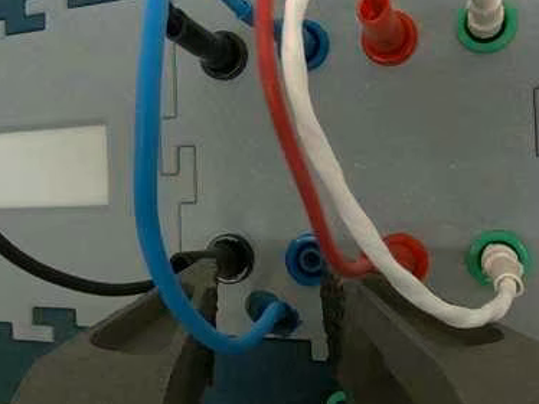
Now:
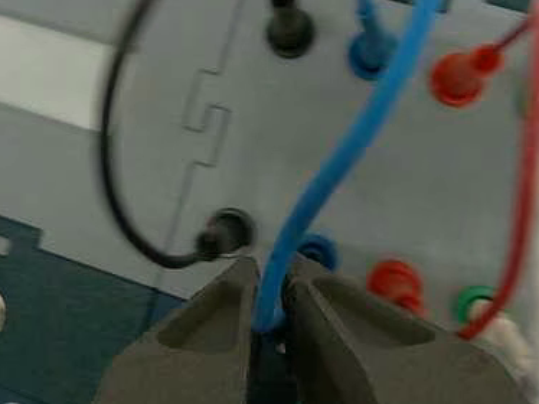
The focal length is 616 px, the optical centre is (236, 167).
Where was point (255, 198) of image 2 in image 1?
[244, 218]
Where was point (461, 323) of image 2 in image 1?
[481, 278]
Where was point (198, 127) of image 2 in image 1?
[173, 171]
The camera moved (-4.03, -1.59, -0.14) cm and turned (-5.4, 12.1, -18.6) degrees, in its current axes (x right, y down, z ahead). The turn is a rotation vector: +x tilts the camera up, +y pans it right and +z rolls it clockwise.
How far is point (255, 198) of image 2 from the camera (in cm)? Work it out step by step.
Same point in image 1: (244, 218)
Lens distortion: small
Without the rotation = (244, 218) rotated by (5.4, -12.1, 18.6) degrees = (107, 140)
Parallax in x = 107 - 255 = -148 px
Pixels from centre = 107 - 236 = -129 px
Depth = (focal length * move right - pixels from centre * move ahead) / parallax = (616 * (-4.03) - (-129) * (-0.14)) / (-148) = (-2482.48 - 18.06) / (-148) = -2500.54 / (-148) = 16.9 cm
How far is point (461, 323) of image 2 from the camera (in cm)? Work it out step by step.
Same point in image 1: (481, 278)
Lens distortion: small
Without the rotation = (481, 278) rotated by (5.4, -12.1, 18.6) degrees = (304, 263)
Parallax in x = 304 - 461 = -157 px
Pixels from centre = 304 - 236 = 68 px
Depth = (focal length * move right - pixels from centre * move ahead) / parallax = (616 * (-4.03) - 68 * (-0.14)) / (-157) = (-2482.48 - (-9.52)) / (-157) = -2472.96 / (-157) = 15.8 cm
